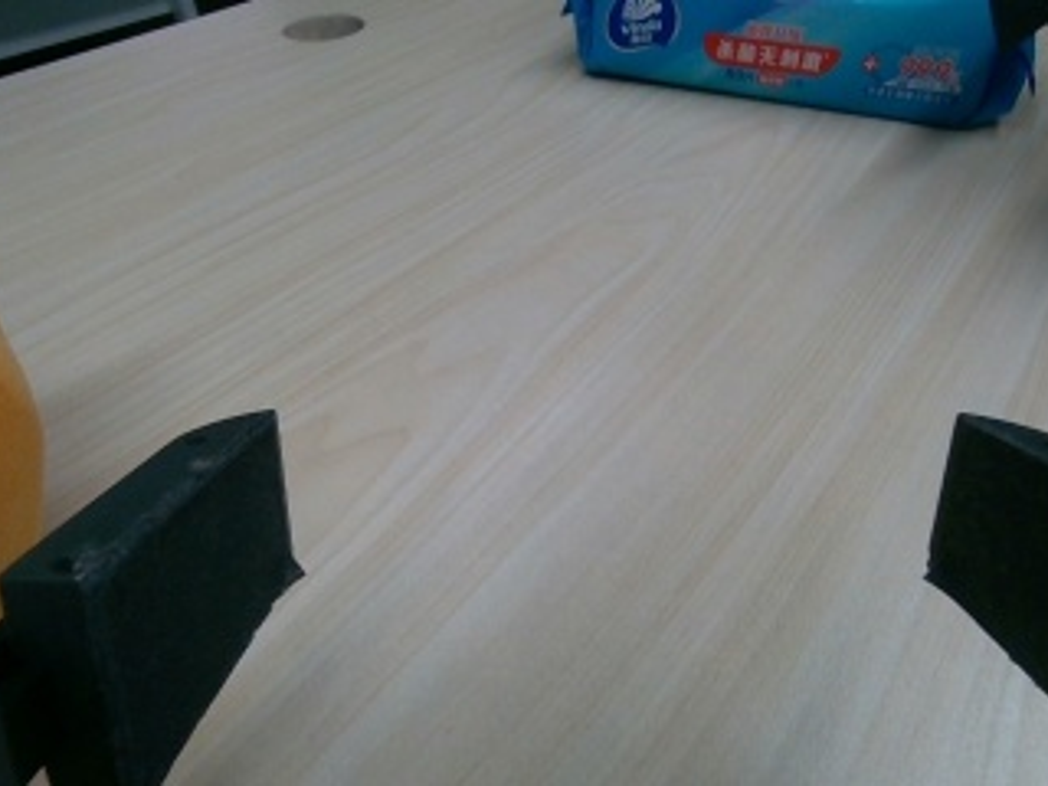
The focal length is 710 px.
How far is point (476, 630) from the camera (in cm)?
15.5
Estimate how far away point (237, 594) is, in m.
0.079
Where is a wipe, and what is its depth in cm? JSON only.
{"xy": [882, 57], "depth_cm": 30.7}
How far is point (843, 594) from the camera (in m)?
0.160
